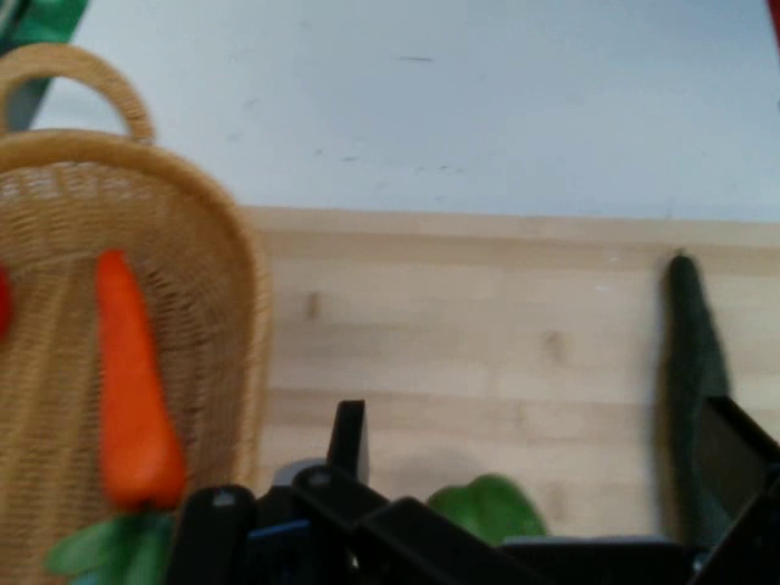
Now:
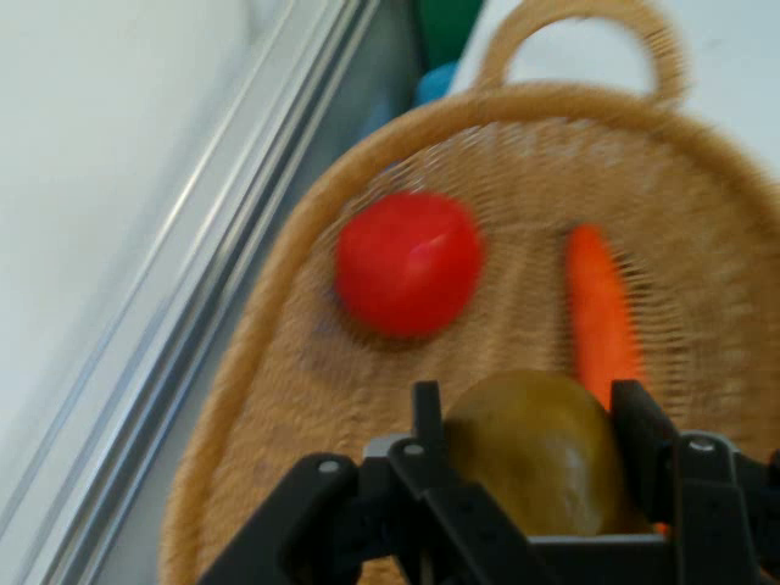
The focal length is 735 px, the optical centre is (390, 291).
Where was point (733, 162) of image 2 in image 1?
[209, 183]
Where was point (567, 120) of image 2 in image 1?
[74, 163]
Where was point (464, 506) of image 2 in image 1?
on the gripper
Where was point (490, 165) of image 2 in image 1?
[22, 206]
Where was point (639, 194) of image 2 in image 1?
[157, 218]
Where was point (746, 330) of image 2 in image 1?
[239, 318]
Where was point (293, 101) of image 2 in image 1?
out of view
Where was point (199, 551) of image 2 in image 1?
out of view
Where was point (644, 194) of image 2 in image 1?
[161, 218]
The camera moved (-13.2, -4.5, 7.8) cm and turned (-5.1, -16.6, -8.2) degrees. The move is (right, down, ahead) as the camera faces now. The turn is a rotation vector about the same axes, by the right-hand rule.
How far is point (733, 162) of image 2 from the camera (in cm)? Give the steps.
Match in image 1: (209, 183)
Lens distortion: small
Corrected for the turn = (209, 183) rotated by (5.1, 16.6, 8.2) degrees = (445, 109)
Disparity in x = 445 − 733 = -288 px
Pixels from centre = 445 − 390 = 55 px
Depth = (focal length × move right − pixels from centre × move ahead) / disparity = (735 × (-13.2) − 55 × 7.8) / (-288) = (-9702 − 429) / (-288) = -10131 / (-288) = 35.2 cm
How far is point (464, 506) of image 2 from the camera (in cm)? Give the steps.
Match in image 1: it moves with the camera, so can't triangulate
Depth by eye ≈ 10.9 cm
